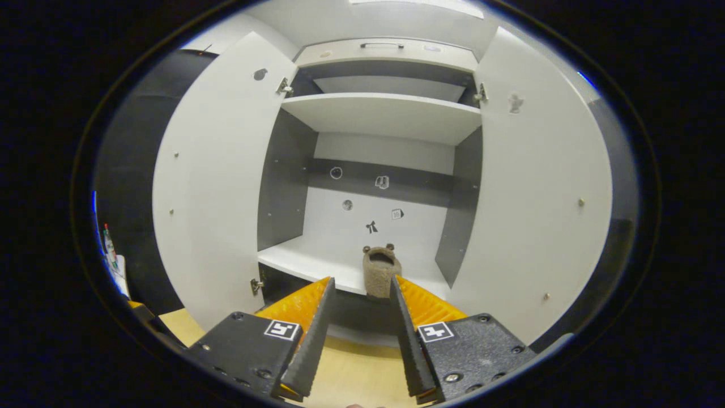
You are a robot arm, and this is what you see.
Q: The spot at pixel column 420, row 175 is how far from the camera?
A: Approx. 55.4cm
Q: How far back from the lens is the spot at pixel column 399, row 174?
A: Approx. 56.9cm
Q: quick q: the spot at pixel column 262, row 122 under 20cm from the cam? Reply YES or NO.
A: NO
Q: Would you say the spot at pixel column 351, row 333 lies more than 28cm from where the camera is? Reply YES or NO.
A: YES
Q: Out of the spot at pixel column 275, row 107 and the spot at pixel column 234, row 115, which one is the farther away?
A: The spot at pixel column 275, row 107
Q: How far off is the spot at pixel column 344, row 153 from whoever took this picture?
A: Approx. 60.2cm
